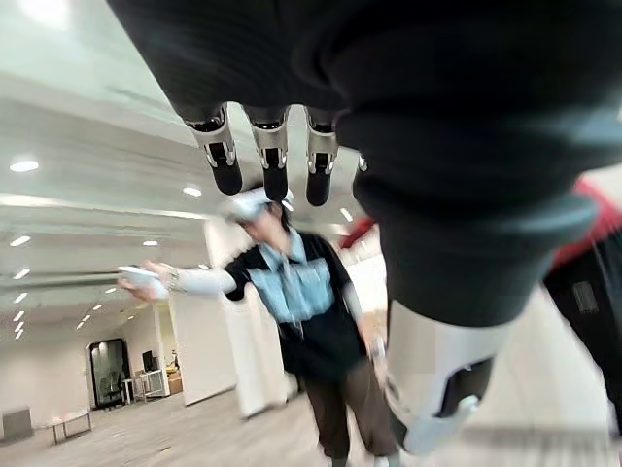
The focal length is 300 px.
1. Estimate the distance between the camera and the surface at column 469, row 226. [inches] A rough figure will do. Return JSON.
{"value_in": 3}
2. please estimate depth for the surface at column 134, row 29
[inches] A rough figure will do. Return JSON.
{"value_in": 3}
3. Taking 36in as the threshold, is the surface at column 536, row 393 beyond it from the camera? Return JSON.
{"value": true}
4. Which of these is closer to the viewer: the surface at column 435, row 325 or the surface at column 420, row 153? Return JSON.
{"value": "surface at column 420, row 153"}
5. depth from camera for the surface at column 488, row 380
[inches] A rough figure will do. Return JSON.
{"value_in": 4}
